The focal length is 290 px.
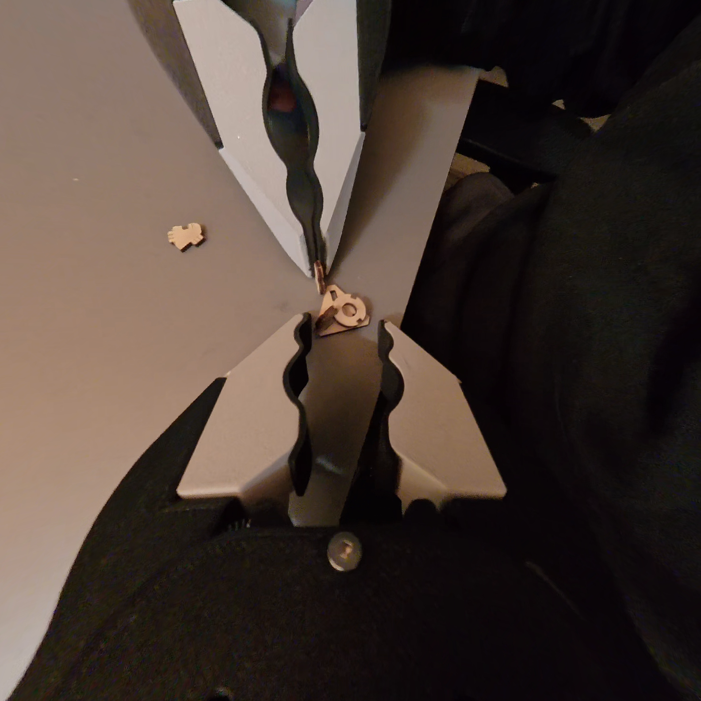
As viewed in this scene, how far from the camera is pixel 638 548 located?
0.112 meters

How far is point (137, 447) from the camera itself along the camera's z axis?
0.126 m

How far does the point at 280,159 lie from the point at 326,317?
2.81 inches

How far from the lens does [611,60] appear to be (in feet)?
0.728

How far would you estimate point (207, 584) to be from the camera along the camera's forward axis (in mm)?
46

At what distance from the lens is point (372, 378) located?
151 mm

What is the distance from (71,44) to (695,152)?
0.339m

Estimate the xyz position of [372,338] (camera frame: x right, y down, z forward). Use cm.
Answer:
(1.2, -0.7, 15.7)

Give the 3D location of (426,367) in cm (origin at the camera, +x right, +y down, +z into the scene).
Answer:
(2.6, 0.6, 10.1)

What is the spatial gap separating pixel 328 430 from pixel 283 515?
80mm

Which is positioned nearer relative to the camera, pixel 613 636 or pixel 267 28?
pixel 613 636

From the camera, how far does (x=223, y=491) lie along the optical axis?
63mm

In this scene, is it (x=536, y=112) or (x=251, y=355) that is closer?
(x=251, y=355)

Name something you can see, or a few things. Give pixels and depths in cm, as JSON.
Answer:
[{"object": "wooden assembly", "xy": [343, 312], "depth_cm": 15.7}]

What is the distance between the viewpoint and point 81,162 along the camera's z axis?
0.160 m

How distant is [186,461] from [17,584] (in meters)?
0.110

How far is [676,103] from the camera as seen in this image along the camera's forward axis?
13.5 centimetres

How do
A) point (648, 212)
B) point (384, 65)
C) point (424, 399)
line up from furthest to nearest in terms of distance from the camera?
point (384, 65), point (648, 212), point (424, 399)
